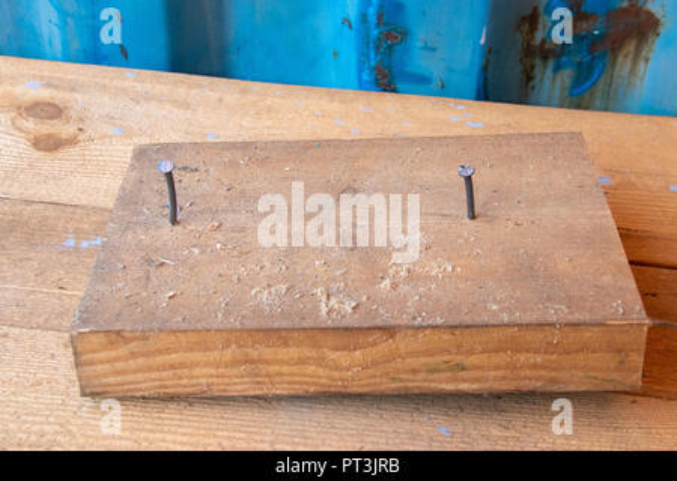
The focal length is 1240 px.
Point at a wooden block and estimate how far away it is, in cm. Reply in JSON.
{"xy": [357, 296], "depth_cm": 55.7}
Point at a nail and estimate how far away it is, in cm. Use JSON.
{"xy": [170, 187], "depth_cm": 60.4}
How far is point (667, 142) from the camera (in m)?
0.733
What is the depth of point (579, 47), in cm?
79.6
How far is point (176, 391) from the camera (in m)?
0.559
